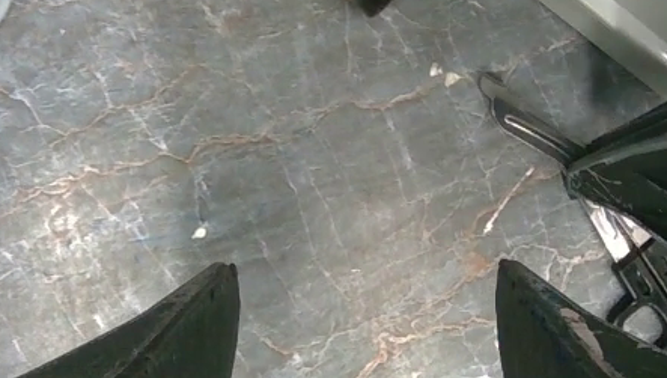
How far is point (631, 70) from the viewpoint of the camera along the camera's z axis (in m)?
0.257

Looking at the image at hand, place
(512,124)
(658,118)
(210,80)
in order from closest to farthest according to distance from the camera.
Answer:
(658,118) → (210,80) → (512,124)

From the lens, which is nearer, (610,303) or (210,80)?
(210,80)

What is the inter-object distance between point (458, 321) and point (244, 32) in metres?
0.136

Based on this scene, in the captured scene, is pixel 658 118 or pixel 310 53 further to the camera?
pixel 310 53

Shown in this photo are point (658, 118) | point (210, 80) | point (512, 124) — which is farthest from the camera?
point (512, 124)

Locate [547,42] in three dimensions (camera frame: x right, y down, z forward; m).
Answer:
(0.087, -0.059, 0.258)

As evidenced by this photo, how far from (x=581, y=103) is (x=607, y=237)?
5.7 centimetres

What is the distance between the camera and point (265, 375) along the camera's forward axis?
0.240 metres

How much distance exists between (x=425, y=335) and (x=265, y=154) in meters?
0.093

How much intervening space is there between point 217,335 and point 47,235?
121 millimetres

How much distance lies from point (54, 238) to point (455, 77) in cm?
15.6

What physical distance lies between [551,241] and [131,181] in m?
0.164

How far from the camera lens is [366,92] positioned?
0.244 meters

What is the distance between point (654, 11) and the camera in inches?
10.53

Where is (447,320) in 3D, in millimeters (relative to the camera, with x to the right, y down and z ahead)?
(45, 51, 253)

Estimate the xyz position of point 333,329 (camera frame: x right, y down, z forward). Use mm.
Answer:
(0, 52, 244)

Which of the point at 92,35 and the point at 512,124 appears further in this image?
the point at 512,124

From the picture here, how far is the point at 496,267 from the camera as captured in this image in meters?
0.256

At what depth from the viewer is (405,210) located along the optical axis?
9.78 inches

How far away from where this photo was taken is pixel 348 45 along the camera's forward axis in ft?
0.796

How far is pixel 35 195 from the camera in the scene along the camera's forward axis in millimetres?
223

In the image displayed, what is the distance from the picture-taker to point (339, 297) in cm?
24.4
